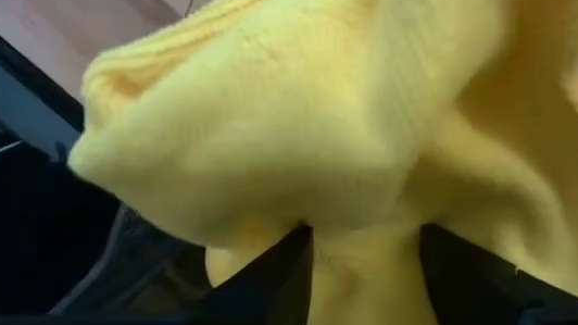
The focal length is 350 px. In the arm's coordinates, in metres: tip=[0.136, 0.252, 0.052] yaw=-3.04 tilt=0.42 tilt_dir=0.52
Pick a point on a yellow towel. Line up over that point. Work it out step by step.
Yellow towel: pixel (364, 254)
Going straight down, the gripper lands at: (373, 239)
Error right in the image ≈ -0.001 m
Error up in the image ≈ -0.002 m
Image right, in the arm's axes = (cos(yaw), sin(yaw)) = (cos(-3.04), sin(-3.04)) = (-0.995, -0.101)
Image up, in the arm's axes = (-sin(yaw), cos(yaw)) = (0.101, -0.995)
Move = error right * image right + error up * image up = -0.001 * (-0.995, -0.101) + (-0.002) * (0.101, -0.995) = (0.001, 0.002) m
Target = tip + move = (0.136, 0.252) + (0.001, 0.002) = (0.137, 0.254) m
Length of the move = sqrt(0.001^2 + 0.002^2) = 0.002 m
Lined up already (within 0.02 m)? 0.002 < 0.02, so yes
